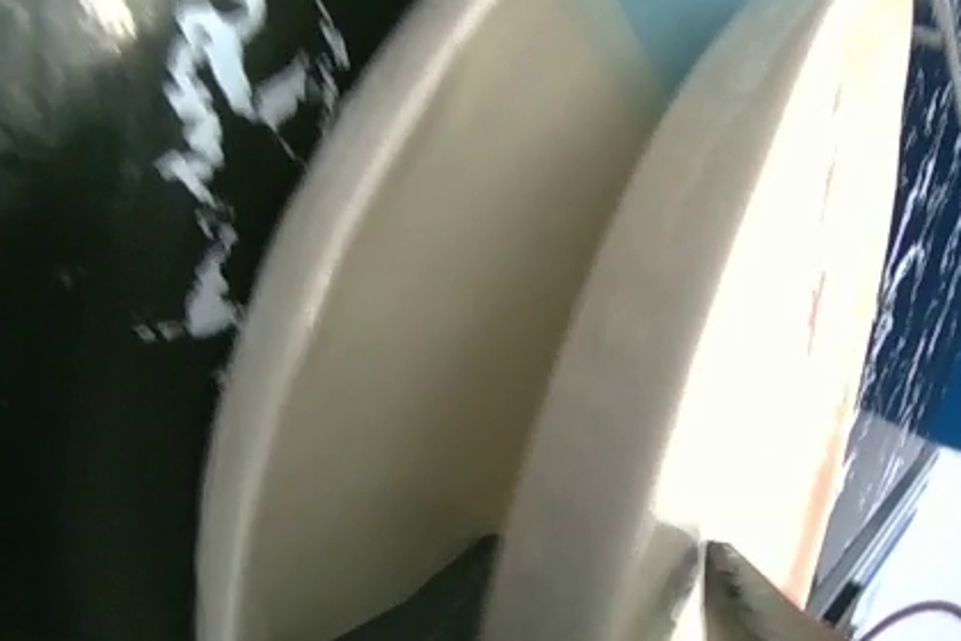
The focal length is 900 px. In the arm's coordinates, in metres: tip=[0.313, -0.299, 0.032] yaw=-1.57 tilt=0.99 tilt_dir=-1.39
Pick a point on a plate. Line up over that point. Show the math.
Plate: pixel (598, 532)
Where the gripper would land: (485, 493)
Error right in the picture ≈ -0.030 m (measured parallel to the ground, though from here the point appears right of the landing spot)
Error up in the picture ≈ 0.043 m (measured parallel to the ground, though from here the point appears below the landing spot)
Picture right, in the arm's axes = (cos(yaw), sin(yaw)) = (cos(-1.57), sin(-1.57)) = (0.001, -1.000)
Picture up, in the arm's axes = (-sin(yaw), cos(yaw)) = (1.000, 0.001)
Move = error right × picture right + error up × picture up = -0.030 × (0.001, -1.000) + 0.043 × (1.000, 0.001) = (0.043, 0.030) m
New position = tip + move = (0.313, -0.299) + (0.043, 0.030) = (0.356, -0.269) m
Length of the move = √(0.043² + 0.030²) = 0.052 m
Already lined up (within 0.02 m)? 0.052 ≥ 0.02, so no
